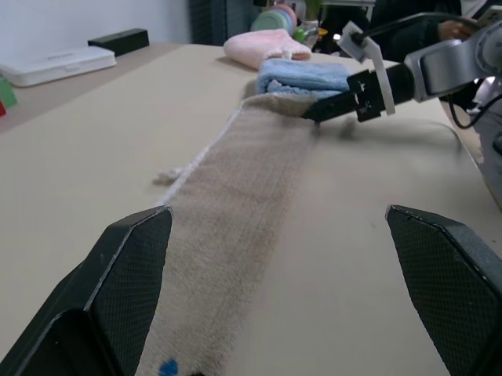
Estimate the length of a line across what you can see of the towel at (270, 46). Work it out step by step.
True size ≈ 16.1 cm
Opposite edges: (226, 55), (297, 42)
Apparent size = √((297 − 226)² + (55 − 42)²) = 72 px
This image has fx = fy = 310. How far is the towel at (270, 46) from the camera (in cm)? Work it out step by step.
Distance = focal length × true size / apparent size = 310 × 16.1 / 72 = 69.3 cm
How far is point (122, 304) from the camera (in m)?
0.066
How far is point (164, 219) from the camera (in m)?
0.097
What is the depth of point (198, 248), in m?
0.231
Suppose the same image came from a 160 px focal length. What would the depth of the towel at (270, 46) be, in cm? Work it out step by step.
Distance = focal length × true size / apparent size = 160 × 16.1 / 72 = 35.8 cm
